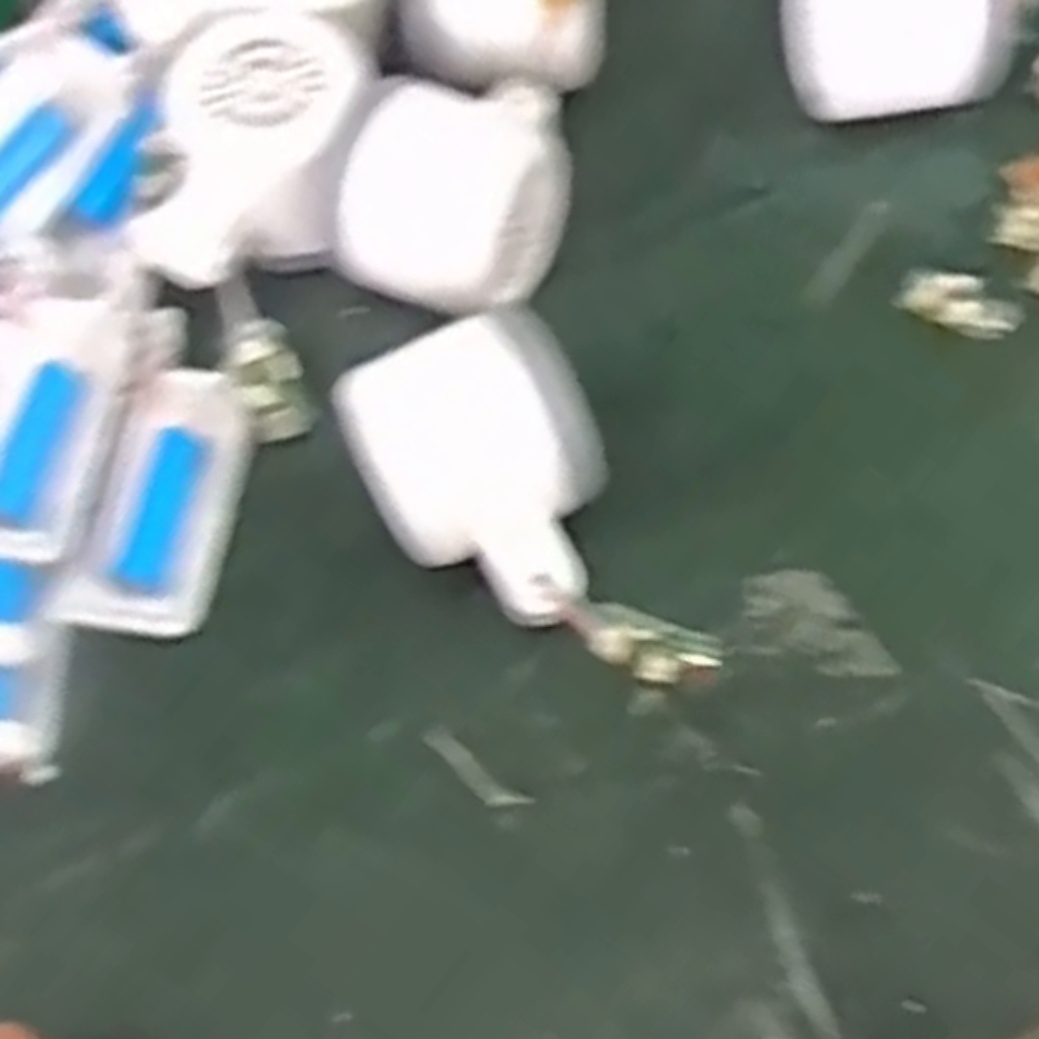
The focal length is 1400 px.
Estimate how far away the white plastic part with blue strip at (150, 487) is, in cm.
41.8
